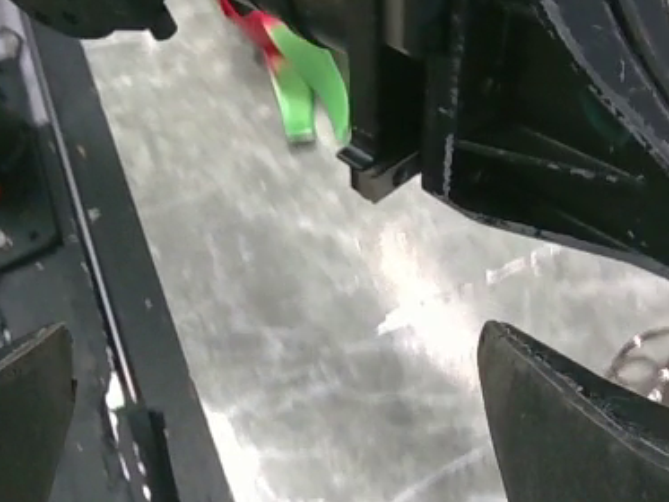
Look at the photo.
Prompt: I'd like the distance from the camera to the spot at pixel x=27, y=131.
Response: ~49.4 cm.

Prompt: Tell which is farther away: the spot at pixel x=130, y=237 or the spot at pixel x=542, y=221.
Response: The spot at pixel x=130, y=237.

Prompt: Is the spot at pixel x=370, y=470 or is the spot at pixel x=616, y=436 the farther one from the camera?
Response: The spot at pixel x=370, y=470.

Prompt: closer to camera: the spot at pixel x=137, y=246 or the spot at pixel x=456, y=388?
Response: The spot at pixel x=456, y=388.

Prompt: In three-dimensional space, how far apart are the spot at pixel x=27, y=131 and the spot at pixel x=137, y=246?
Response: ~13.8 cm.

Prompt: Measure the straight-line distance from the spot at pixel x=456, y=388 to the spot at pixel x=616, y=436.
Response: ~27.4 cm.

